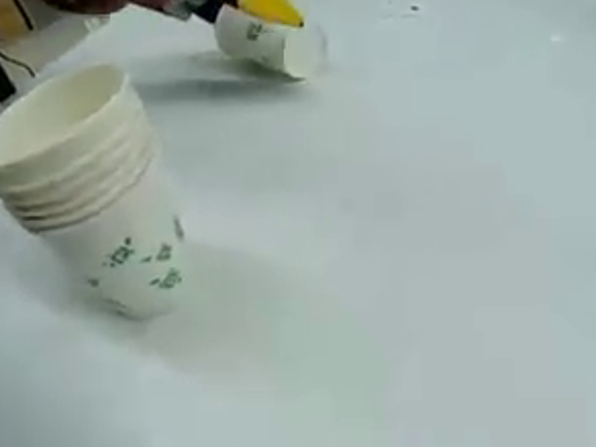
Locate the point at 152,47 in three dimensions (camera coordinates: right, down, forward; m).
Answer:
(-0.174, -0.231, 0.495)

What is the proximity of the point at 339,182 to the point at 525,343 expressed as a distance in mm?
146

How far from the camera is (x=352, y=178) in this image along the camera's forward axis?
0.270 metres

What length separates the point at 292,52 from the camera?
0.344 m

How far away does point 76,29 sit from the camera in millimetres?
3139

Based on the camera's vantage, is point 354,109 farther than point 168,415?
Yes

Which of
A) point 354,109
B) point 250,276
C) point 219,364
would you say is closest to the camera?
point 219,364

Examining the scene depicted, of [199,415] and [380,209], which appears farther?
[380,209]

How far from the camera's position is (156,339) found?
0.671 feet

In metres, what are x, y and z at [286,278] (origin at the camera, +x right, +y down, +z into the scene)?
(-0.006, 0.029, 0.223)

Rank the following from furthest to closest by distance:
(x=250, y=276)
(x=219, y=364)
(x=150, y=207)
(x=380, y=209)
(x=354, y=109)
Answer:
(x=354, y=109) → (x=380, y=209) → (x=250, y=276) → (x=219, y=364) → (x=150, y=207)

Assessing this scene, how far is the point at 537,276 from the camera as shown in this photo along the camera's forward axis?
20.5 cm

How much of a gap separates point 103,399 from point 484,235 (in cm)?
22.2

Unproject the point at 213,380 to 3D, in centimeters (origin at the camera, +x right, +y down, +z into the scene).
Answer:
(-3.7, 7.3, 18.6)

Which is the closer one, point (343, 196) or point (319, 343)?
point (319, 343)

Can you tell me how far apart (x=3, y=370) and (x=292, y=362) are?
0.170m

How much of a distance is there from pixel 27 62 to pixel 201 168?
354.4 cm

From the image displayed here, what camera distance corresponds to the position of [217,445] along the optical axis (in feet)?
0.538

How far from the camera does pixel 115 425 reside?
172 millimetres

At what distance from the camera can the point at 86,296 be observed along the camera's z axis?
0.228 metres

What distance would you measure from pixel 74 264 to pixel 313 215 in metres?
0.137

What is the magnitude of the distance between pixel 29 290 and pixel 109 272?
0.110 metres

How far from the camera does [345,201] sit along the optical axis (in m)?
0.258
